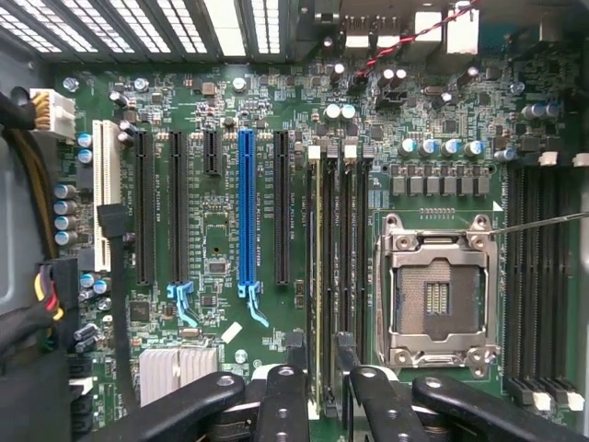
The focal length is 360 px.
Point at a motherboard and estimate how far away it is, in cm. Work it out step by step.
Pixel: (307, 200)
Endpoints: (78, 257), (576, 240)
Size in the image = √((576 - 78)² + (257 - 240)²) = 498 px
Real size ≈ 30.8 cm
Depth = focal length × real size / size in the image = 360 × 30.8 / 498 = 22.3 cm
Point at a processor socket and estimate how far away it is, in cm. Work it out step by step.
Pixel: (436, 275)
Endpoints: (436, 231), (437, 367)
Size in the image = √((437 - 436)² + (367 - 231)²) = 136 px
Real size ≈ 8.4 cm
Depth = focal length × real size / size in the image = 360 × 8.4 / 136 = 22.2 cm
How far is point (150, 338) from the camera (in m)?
0.221
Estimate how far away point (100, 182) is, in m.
0.203
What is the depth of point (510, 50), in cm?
22.0
